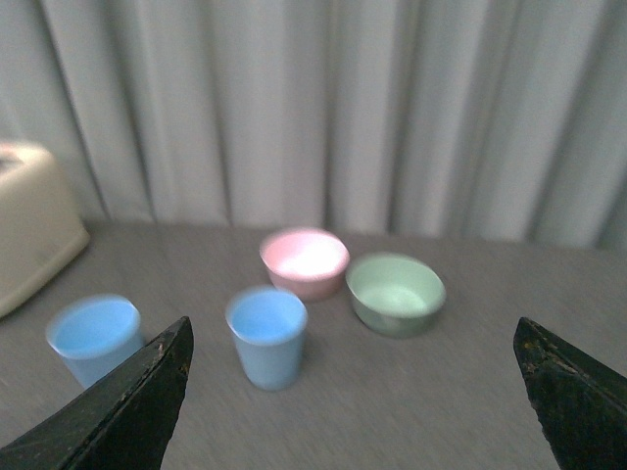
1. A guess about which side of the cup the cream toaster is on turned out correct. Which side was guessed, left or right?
left
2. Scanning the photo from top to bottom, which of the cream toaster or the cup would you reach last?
the cup
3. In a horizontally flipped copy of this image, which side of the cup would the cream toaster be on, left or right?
right
